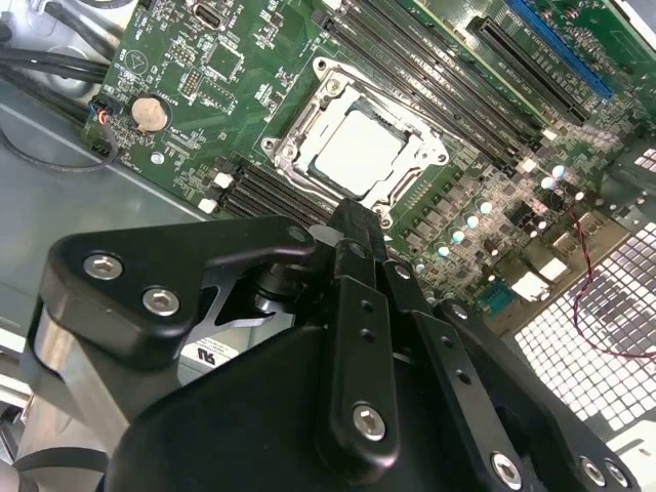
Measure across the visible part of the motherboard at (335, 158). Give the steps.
Real size ≈ 32.1 cm
Endpoints: (120, 158), (616, 158)
Size in the image = 616 - 120 = 496 px
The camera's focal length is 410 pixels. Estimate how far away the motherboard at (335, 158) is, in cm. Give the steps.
Depth = focal length × real size / size in the image = 410 × 32.1 / 496 = 26.5 cm
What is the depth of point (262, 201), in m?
0.269
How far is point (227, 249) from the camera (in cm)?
9.2
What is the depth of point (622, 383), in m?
0.214
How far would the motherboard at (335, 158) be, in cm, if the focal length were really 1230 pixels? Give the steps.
Depth = focal length × real size / size in the image = 1230 × 32.1 / 496 = 79.6 cm
